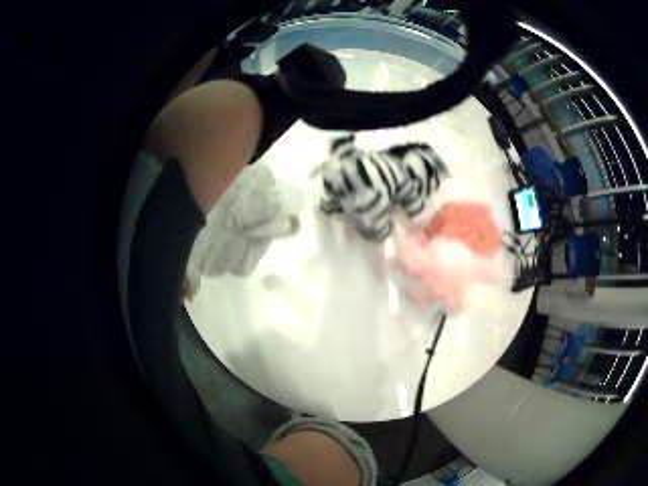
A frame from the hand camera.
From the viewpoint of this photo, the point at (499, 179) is 367 mm away.
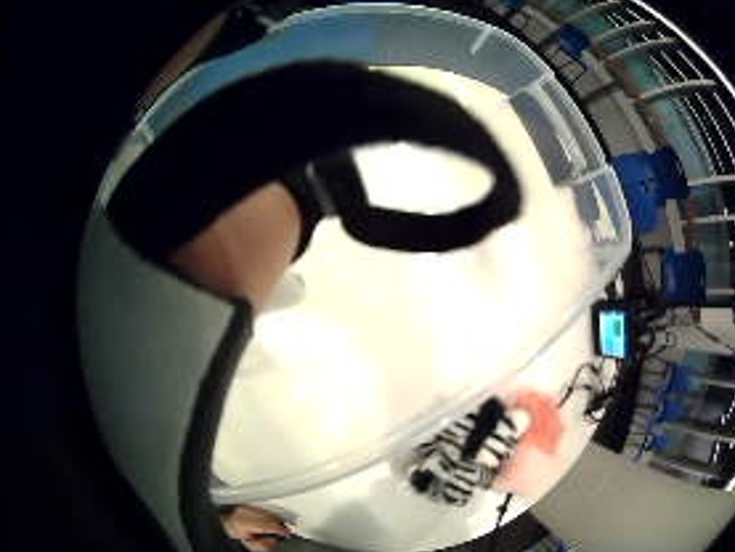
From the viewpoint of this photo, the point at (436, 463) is 174 mm away.
